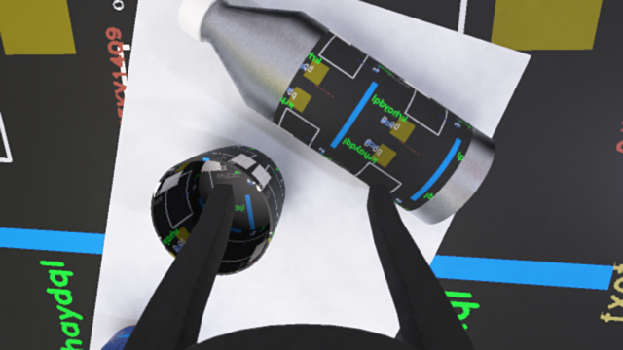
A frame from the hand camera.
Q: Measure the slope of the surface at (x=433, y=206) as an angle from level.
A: 29 deg
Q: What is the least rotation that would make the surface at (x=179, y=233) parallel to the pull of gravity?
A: 2 deg
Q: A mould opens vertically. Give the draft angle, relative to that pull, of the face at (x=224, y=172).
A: 90 deg
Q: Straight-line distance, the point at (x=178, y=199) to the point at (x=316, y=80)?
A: 0.135 m
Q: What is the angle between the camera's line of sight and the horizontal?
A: 72 deg
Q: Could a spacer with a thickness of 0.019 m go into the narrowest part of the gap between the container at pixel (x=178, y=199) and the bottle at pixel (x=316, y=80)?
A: Yes
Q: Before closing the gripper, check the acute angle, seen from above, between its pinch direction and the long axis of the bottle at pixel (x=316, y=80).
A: 32 deg
